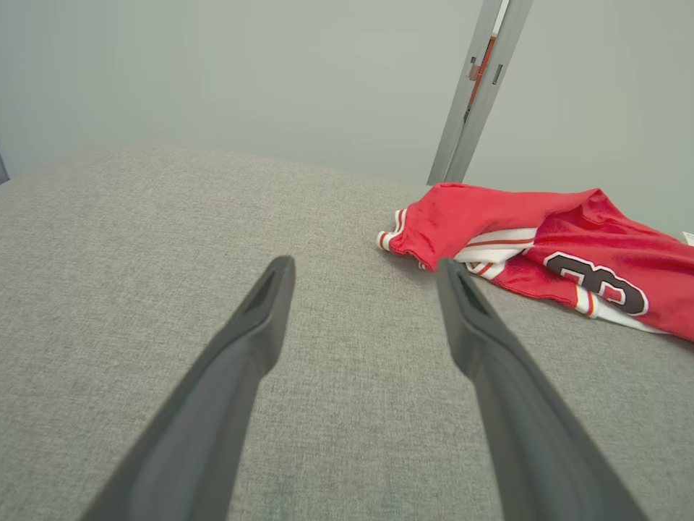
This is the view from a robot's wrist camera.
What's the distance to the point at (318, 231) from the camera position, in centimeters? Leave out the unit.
30.9

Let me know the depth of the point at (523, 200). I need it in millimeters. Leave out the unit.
296

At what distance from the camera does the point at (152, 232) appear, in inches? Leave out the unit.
10.9

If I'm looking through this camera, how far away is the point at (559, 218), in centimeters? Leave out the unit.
33.8

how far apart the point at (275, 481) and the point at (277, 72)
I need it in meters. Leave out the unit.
0.670

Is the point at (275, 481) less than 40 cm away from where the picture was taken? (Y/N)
Y.

